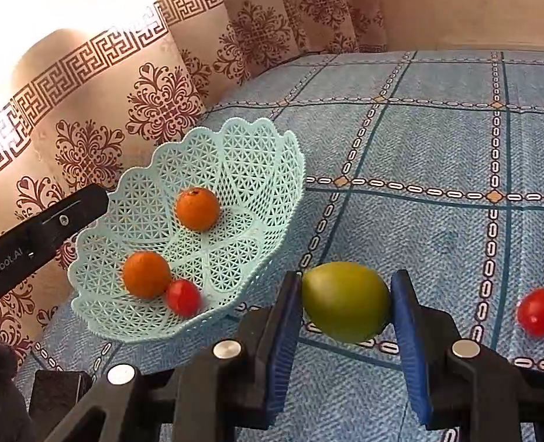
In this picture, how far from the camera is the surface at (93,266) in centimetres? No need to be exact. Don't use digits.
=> twenty-nine centimetres
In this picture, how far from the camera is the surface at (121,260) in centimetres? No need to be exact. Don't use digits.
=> thirty-one centimetres
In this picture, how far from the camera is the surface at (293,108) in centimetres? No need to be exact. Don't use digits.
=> forty-two centimetres
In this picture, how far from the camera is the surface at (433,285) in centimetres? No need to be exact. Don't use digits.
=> twenty-one centimetres
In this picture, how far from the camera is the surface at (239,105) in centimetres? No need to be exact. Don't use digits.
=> forty-seven centimetres
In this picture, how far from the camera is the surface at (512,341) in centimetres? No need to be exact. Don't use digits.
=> seventeen centimetres
